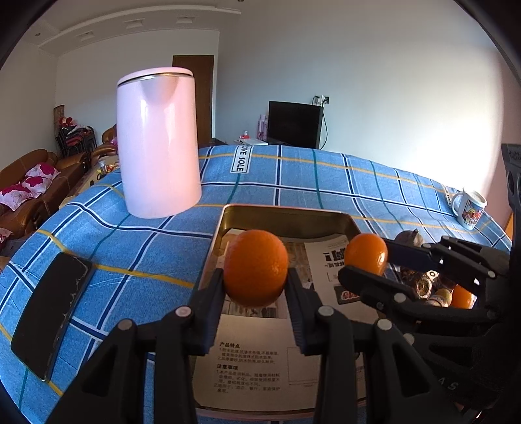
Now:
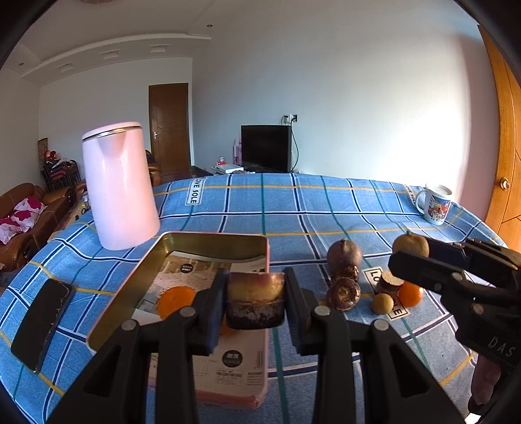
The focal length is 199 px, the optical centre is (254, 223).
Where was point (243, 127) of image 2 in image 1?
[271, 103]
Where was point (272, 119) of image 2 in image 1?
[302, 98]
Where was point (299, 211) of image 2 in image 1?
[352, 194]
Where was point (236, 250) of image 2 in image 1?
[308, 229]
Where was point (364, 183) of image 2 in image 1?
[408, 175]
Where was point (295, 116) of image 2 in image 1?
[327, 98]
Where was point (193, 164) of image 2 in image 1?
[213, 136]
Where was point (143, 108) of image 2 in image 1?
hidden
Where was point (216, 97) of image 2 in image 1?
[243, 71]
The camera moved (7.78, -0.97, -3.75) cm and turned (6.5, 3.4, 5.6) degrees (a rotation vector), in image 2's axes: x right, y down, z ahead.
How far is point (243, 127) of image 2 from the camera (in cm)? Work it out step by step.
Match in image 1: (271, 103)
Lens distortion: too large to triangulate
Estimated depth ≈ 206.0 cm
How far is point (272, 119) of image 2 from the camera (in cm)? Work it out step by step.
Match in image 1: (302, 98)
Lens distortion: too large to triangulate
Estimated depth ≈ 191.4 cm
